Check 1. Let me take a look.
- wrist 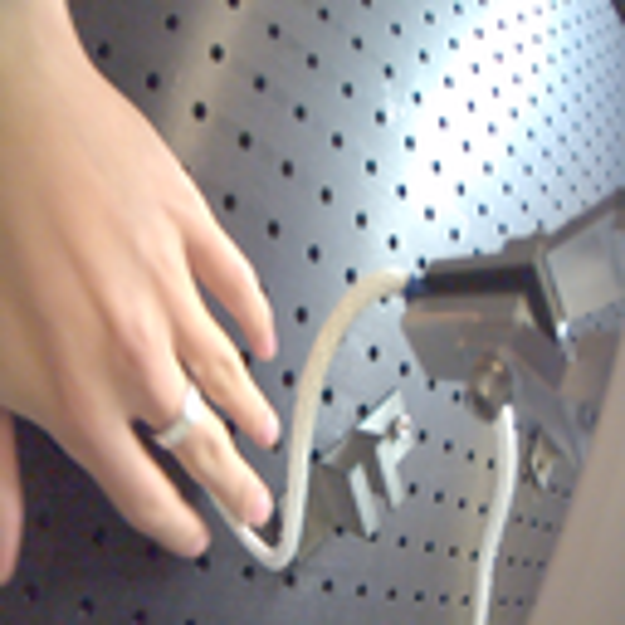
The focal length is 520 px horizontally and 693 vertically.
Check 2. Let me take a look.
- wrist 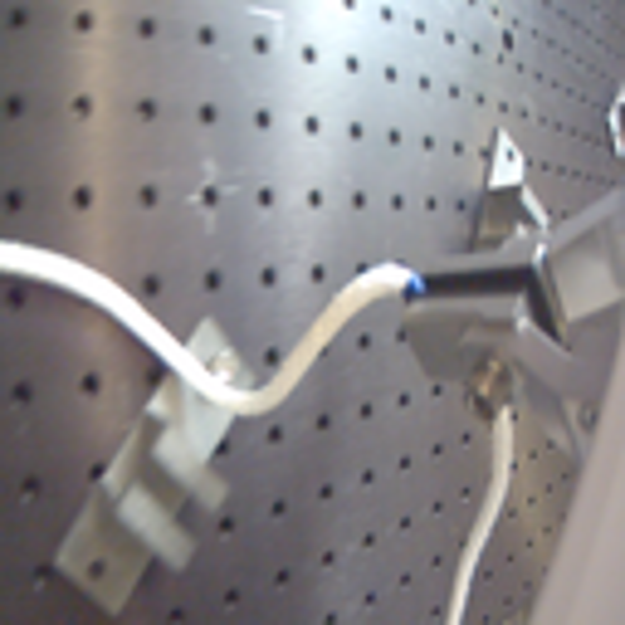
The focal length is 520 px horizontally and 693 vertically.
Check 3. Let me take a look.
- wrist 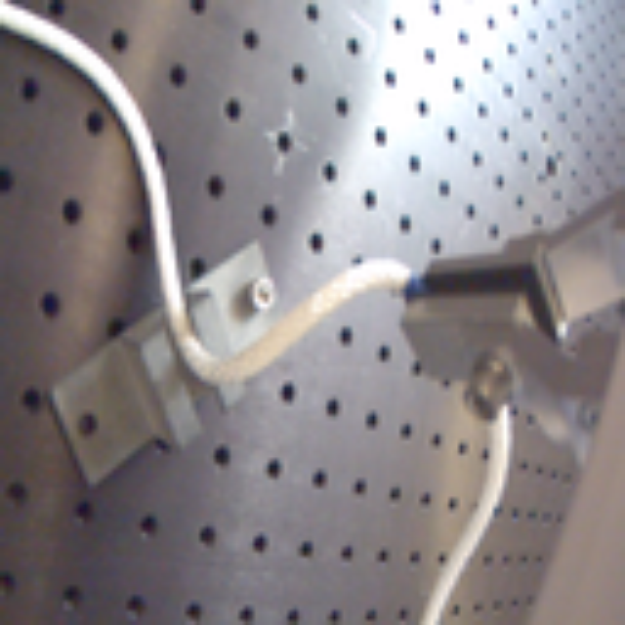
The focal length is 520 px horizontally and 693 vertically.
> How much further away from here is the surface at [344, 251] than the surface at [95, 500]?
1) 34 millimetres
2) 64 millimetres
2)
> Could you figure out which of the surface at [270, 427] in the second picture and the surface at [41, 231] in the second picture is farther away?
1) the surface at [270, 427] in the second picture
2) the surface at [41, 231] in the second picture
1)
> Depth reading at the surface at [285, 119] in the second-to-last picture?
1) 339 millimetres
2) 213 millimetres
2)
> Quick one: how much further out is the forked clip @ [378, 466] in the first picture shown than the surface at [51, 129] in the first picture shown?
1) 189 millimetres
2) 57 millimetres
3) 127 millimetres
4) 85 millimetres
3)
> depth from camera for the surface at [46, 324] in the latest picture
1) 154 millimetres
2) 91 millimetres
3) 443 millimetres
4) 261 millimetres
1)
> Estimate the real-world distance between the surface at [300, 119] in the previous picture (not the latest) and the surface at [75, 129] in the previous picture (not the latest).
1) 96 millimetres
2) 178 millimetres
1)
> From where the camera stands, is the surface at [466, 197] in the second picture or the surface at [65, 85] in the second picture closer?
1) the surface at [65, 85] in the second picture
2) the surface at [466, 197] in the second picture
1)
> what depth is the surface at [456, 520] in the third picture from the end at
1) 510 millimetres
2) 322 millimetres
2)
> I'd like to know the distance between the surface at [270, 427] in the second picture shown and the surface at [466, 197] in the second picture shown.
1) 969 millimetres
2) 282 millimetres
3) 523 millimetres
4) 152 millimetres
4)
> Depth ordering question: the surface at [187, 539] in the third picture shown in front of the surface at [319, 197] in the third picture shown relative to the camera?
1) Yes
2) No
1)
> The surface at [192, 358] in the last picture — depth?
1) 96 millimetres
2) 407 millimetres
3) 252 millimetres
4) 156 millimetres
4)
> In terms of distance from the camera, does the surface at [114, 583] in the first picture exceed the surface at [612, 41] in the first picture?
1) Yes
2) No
2)
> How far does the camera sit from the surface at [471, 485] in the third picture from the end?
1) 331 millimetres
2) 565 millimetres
1)
